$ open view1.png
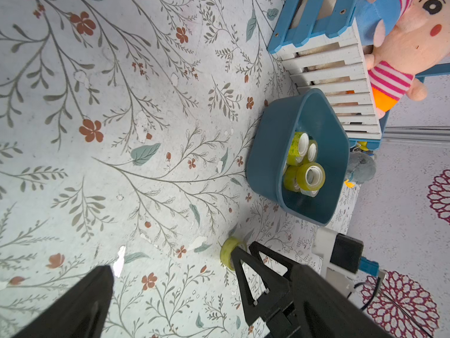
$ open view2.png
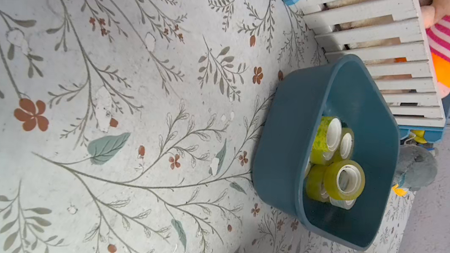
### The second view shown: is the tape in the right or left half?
right

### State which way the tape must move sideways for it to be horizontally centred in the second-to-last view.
left

